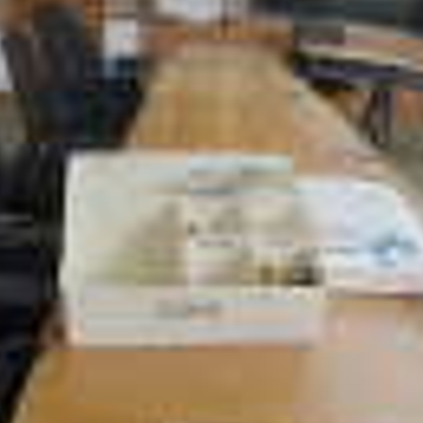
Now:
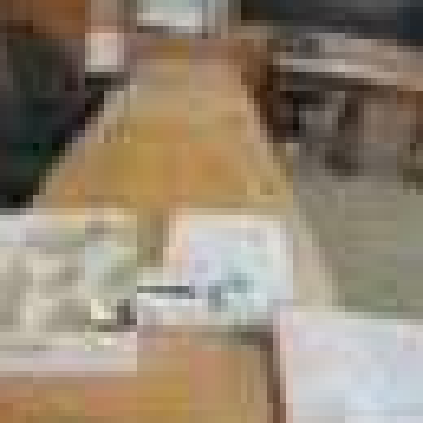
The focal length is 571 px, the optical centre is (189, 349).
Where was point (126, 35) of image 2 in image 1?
[145, 27]
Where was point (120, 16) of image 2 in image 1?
[137, 7]
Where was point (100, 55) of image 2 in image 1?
[119, 46]
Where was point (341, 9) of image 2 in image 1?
out of view
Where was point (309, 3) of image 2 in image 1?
out of view
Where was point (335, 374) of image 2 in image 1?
out of view
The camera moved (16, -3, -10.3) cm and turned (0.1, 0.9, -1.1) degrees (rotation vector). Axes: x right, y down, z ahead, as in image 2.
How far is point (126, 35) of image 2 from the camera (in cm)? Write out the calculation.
In image 1: (145, 27)
Lens distortion: too large to triangulate
Depth ≈ 489.8 cm
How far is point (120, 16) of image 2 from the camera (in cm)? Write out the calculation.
In image 1: (137, 7)
Lens distortion: too large to triangulate
Depth ≈ 485.2 cm
